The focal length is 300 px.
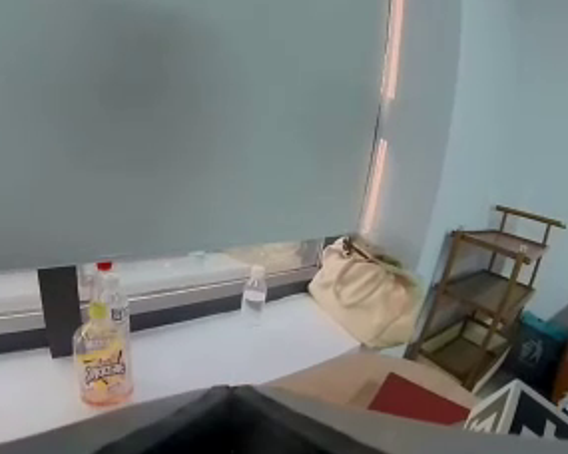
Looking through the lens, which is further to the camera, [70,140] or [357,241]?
[357,241]

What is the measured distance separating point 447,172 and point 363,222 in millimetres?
321

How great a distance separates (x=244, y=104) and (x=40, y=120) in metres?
0.39

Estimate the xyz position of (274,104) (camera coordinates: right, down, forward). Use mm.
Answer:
(-17, -279, 662)

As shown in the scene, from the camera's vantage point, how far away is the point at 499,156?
4.683 ft

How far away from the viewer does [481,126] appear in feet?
3.53

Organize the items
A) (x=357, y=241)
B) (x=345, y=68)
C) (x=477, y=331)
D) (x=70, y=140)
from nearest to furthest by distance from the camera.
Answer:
1. (x=70, y=140)
2. (x=345, y=68)
3. (x=357, y=241)
4. (x=477, y=331)

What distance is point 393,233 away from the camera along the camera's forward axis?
101.9 cm

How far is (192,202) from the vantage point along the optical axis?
0.59m

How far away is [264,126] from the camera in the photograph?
0.66m

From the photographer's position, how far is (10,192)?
0.35 meters

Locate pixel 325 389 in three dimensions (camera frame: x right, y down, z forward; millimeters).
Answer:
(86, 301, 525)

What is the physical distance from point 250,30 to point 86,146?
1.334ft

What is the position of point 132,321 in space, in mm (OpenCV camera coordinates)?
(-371, 238, 663)

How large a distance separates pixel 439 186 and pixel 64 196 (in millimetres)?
968

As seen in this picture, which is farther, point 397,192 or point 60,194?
point 397,192

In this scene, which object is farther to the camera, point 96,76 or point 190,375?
point 190,375

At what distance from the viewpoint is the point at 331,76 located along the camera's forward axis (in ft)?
2.51

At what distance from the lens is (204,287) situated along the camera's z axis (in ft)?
2.74

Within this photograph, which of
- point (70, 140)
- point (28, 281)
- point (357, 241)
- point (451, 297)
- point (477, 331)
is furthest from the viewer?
point (477, 331)

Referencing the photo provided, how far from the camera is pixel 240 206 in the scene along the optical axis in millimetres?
674

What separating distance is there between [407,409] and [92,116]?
0.71 m

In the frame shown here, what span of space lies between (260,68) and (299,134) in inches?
7.60
